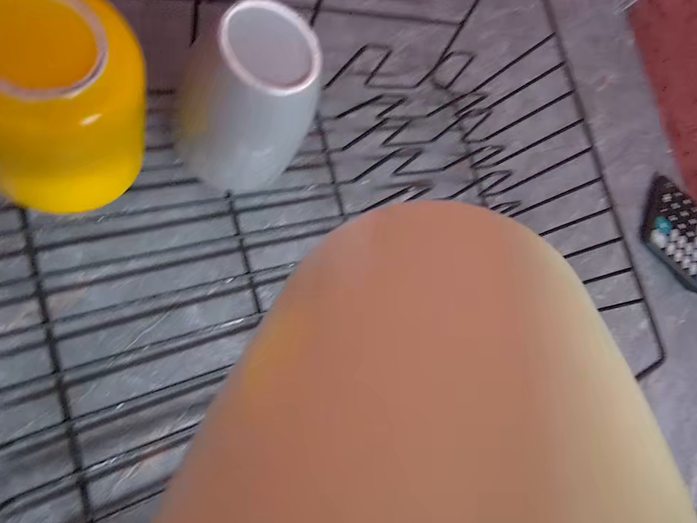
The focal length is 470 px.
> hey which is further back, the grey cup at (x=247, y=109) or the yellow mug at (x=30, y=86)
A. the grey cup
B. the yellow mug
A
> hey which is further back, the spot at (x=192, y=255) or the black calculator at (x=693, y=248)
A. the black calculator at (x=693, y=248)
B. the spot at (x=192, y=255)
A
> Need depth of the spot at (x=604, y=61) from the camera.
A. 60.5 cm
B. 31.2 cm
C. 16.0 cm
A
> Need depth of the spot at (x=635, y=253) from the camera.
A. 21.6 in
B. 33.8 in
A
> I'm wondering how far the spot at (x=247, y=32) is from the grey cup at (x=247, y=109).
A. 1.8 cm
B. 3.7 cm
B
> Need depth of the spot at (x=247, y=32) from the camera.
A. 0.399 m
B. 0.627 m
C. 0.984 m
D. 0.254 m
D
